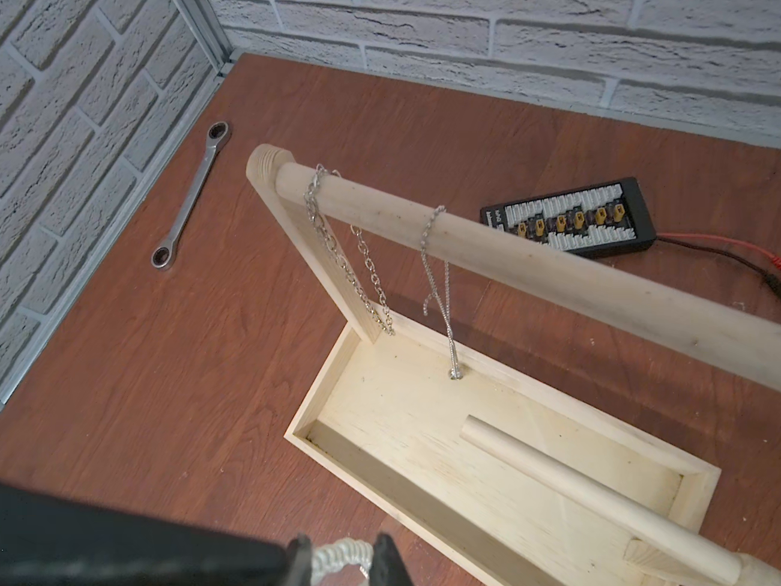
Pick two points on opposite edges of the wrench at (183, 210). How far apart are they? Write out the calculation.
Real size ≈ 22.7 cm
Opposite edges: (158, 268), (224, 122)
Apparent size = √((224 - 158)² + (268 - 122)²) = 160 px
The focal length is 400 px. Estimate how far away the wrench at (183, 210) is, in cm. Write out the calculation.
Distance = focal length · real size / apparent size = 400 · 22.7 / 160 = 56.8 cm
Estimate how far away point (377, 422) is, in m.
0.394
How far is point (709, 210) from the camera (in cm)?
37.5
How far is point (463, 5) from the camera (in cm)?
43.3
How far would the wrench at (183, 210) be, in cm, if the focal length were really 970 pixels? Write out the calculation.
Distance = focal length · real size / apparent size = 970 · 22.7 / 160 = 137.6 cm
